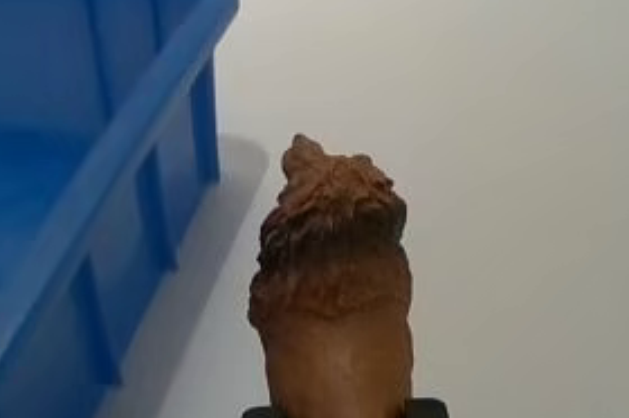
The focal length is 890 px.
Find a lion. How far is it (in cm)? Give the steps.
Pixel: (326, 275)
Edge pixels: (265, 377), (411, 372)
Apparent span = sqrt((411 - 265)^2 + (377 - 372)^2) = 146 px
True span: about 2.7 cm
Depth = focal length * true span / apparent span = 890 * 2.7 / 146 = 16.5 cm
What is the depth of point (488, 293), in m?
0.285
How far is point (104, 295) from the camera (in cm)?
23.1
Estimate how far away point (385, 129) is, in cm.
34.9
